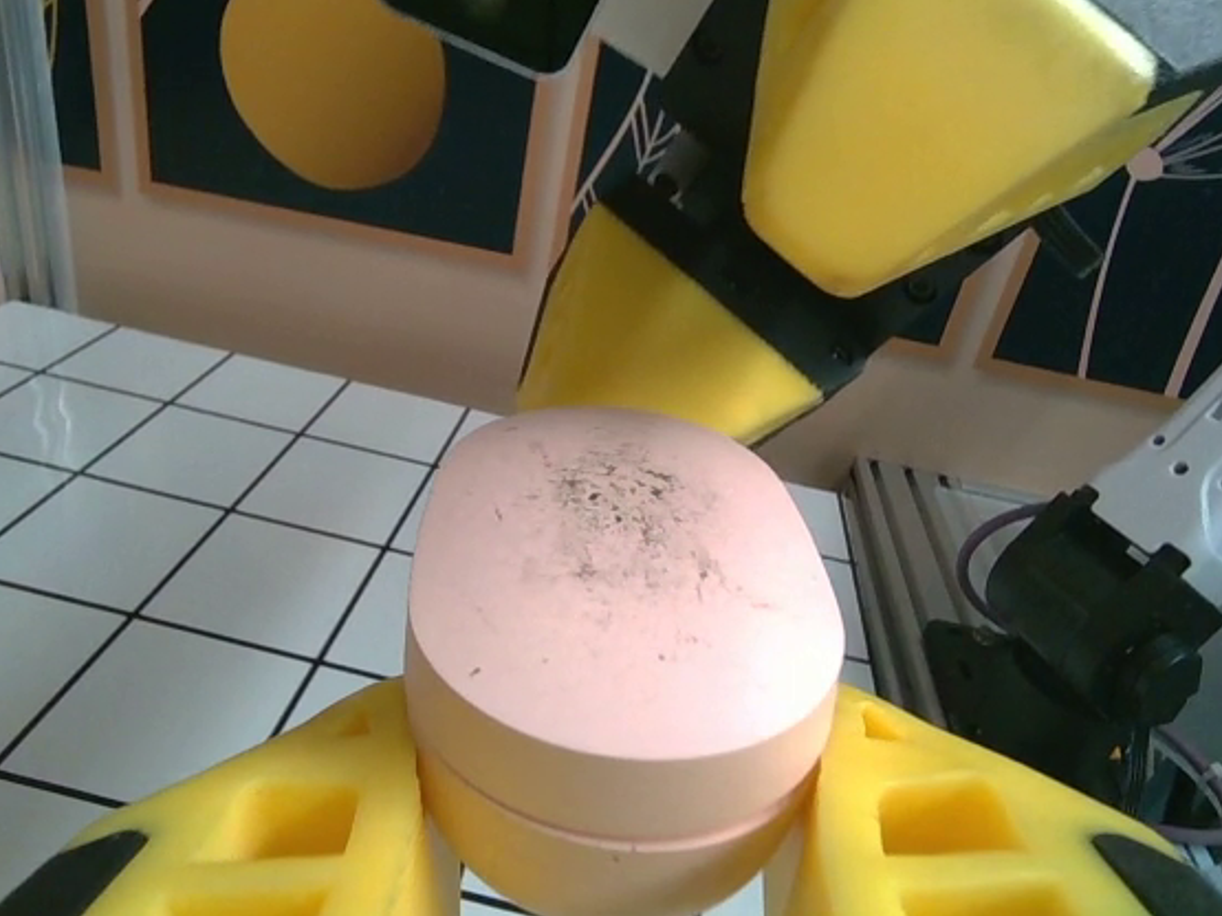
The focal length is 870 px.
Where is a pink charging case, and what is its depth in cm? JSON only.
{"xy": [624, 626], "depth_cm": 7.0}
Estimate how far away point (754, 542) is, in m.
0.08
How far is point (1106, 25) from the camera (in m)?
0.08
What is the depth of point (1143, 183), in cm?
61.9
